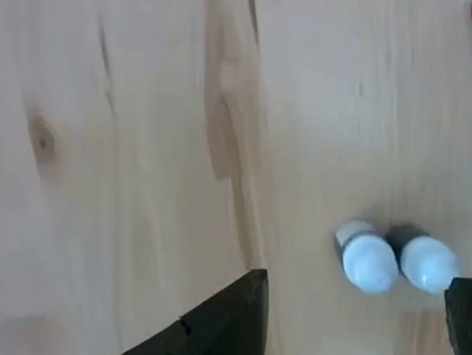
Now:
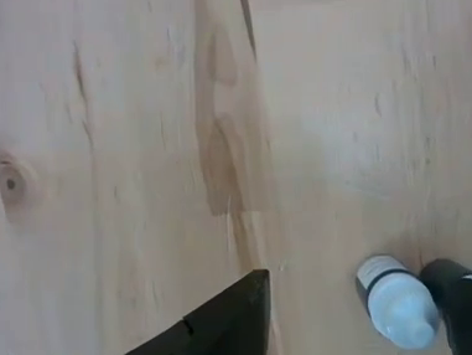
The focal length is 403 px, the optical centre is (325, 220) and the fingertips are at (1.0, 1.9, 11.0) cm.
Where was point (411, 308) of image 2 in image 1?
[376, 262]
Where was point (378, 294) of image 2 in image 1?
[351, 251]
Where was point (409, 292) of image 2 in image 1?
[376, 250]
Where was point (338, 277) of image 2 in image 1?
[320, 235]
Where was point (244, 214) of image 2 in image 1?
[243, 178]
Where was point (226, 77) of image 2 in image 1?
[232, 56]
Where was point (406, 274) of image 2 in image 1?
[376, 237]
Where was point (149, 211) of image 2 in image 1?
[160, 171]
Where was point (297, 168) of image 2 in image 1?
[290, 143]
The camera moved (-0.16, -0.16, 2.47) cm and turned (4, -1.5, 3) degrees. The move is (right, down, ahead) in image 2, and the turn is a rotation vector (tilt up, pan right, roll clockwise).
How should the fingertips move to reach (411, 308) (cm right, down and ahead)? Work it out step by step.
In image 1: (376, 262)
Lens distortion: small
With the camera's turn undone = (376, 262) rotated by (-4, 1.5, -3) degrees = (390, 288)
Disparity in x = 390 - 411 = -21 px
Pixels from centre = 390 - 325 = 65 px
Depth = (focal length * move right - pixels from centre * move ahead) / disparity = (403 * (-0.16) - 65 * 2.47) / (-21) = (-64.48 - 160.55) / (-21) = -225.03 / (-21) = 10.7 cm
Right of the camera = (x - centre x) * depth / focal length = (411 - 325) * 10.7 / 403 = 2.3 cm
Down from the camera = (y - centre y) * depth / focal length = (308 - 220) * 10.7 / 403 = 2.3 cm
Offset = (right, down, depth) - fingertips = (2.3, 2.3, 10.7) - (1.0, 1.9, 11.0) = (1.3, 0.4, -0.3) cm
Between the fingers? yes
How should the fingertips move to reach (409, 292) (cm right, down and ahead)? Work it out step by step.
In image 1: (376, 250)
Lens distortion: small
With the camera's turn undone = (376, 250) rotated by (-4, 1.5, -3) degrees = (389, 276)
Disparity in x = 389 - 409 = -20 px
Pixels from centre = 389 - 325 = 64 px
Depth = (focal length * move right - pixels from centre * move ahead) / disparity = (403 * (-0.16) - 64 * 2.47) / (-20) = (-64.48 - 158.08) / (-20) = -222.56 / (-20) = 11.1 cm
Right of the camera = (x - centre x) * depth / focal length = (409 - 325) * 11.1 / 403 = 2.3 cm
Down from the camera = (y - centre y) * depth / focal length = (292 - 220) * 11.1 / 403 = 2.0 cm
Offset = (right, down, depth) - fingertips = (2.3, 2.0, 11.1) - (1.0, 1.9, 11.0) = (1.3, 0.1, 0.1) cm
Between the fingers? yes
